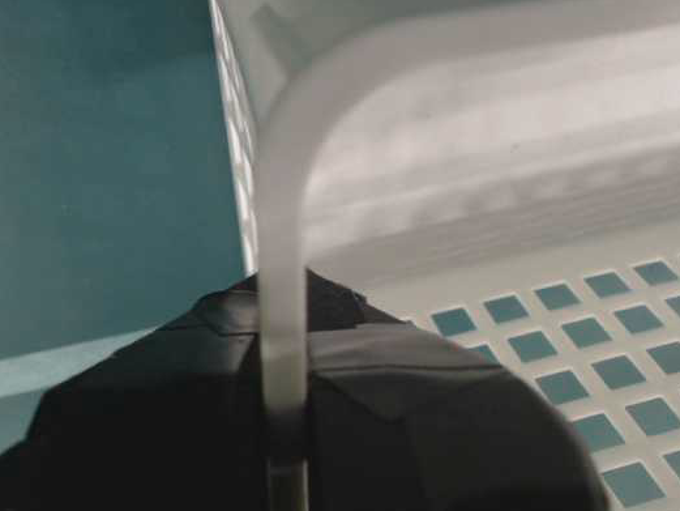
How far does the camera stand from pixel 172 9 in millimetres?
200

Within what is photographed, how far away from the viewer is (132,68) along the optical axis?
204 millimetres

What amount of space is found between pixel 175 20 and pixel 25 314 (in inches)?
3.58

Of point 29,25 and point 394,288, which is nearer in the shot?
point 29,25

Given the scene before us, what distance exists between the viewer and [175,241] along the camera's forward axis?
22.9 cm

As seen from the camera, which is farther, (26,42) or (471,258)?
(471,258)

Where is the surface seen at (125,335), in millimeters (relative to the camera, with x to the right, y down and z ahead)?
(-62, 23, 238)

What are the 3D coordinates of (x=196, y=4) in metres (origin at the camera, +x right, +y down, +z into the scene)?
(-0.035, -0.061, 0.201)

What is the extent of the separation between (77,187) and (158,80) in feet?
0.12

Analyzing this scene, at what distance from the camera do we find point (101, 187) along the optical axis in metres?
0.22

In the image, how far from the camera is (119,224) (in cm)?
22.2

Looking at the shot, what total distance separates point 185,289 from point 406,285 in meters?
0.06

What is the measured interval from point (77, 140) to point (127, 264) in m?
0.04

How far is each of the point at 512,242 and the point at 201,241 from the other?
0.302 feet

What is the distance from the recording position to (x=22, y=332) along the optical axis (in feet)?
0.75

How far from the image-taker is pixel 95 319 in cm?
23.3

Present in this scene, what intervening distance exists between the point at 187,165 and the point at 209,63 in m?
0.03

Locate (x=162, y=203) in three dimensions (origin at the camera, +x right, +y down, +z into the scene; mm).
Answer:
(-48, -14, 223)

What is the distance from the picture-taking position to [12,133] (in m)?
0.20

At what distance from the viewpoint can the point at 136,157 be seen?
215 millimetres
